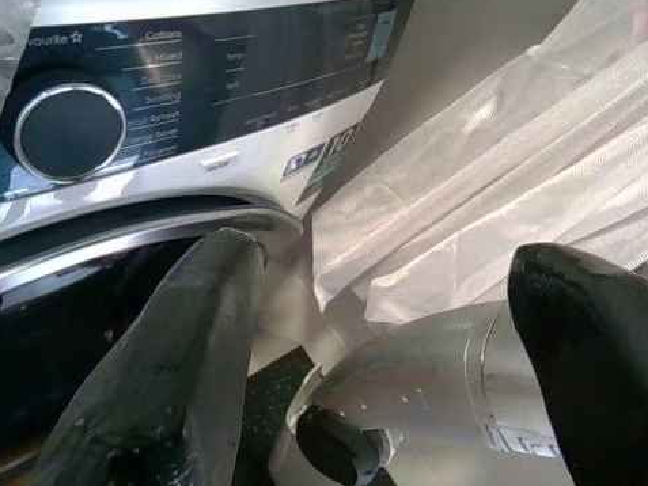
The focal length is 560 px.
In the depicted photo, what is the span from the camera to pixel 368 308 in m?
0.605

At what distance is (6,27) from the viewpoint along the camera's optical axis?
171mm

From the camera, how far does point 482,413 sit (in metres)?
0.362

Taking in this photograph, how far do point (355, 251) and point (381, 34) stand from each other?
263mm

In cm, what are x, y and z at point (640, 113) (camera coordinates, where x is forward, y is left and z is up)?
(39.2, -23.3, 9.6)

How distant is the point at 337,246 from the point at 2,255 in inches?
14.91

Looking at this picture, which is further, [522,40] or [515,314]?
[522,40]

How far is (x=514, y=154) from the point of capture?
468 mm

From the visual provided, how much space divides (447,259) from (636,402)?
0.487m

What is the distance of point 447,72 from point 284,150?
0.200 metres

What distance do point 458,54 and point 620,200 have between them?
20.5 centimetres

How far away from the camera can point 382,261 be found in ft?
1.970

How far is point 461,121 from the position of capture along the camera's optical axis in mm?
515

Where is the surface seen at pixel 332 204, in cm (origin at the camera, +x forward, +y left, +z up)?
(66.1, -1.0, 4.6)

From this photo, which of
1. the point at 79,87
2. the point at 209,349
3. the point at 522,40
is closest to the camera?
the point at 209,349

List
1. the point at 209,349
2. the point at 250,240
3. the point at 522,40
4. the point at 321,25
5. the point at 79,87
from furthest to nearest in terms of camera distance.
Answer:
the point at 522,40 → the point at 321,25 → the point at 79,87 → the point at 250,240 → the point at 209,349

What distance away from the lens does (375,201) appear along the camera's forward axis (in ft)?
1.993

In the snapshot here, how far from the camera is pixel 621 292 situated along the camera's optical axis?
0.071 metres

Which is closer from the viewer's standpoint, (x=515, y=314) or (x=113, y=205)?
(x=515, y=314)

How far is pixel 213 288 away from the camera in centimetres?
7.5

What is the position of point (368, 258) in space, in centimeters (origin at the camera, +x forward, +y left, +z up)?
(60.3, -4.9, -1.7)

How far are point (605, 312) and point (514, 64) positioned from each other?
452 mm
